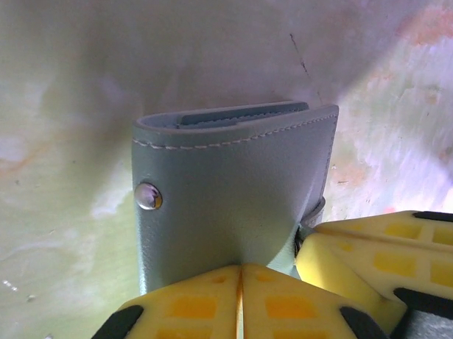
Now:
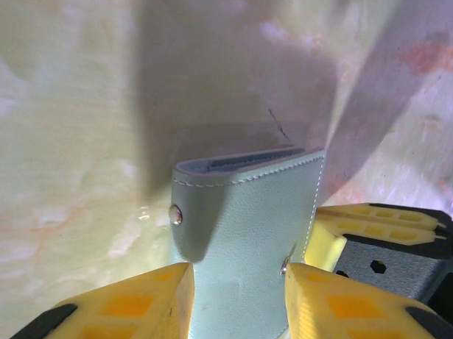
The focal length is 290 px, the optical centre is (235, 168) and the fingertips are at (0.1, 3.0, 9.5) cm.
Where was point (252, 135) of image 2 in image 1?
[270, 67]
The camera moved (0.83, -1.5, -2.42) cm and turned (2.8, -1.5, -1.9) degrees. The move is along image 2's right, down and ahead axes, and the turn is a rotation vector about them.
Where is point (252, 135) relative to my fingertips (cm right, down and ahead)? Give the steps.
Match in image 1: (270, 67)
Lens distortion: small
With the camera's turn undone = (270, 67) rotated by (-2.8, 1.5, 1.9) degrees = (280, 84)
Parallax in y = 84 - 135 = -51 px
Pixels from centre = 84 - 168 = -84 px
Depth = (focal length × move down - pixels from centre × move ahead) / parallax = (290 × (-1.5) - (-84) × (-2.42)) / (-51) = (-435 - 203.28) / (-51) = -638.28 / (-51) = 12.5 cm
Right of the camera = (x - centre x) × depth / focal length = (252 - 235) × 12.5 / 290 = 0.7 cm
Down from the camera = (y - centre y) × depth / focal length = (135 - 168) × 12.5 / 290 = -1.4 cm
From the fingertips = (right, down, depth) - fingertips = (0.7, -1.4, 12.5) - (0.1, 3.0, 9.5) = (0.6, -4.4, 3.0) cm
Between the fingers? no
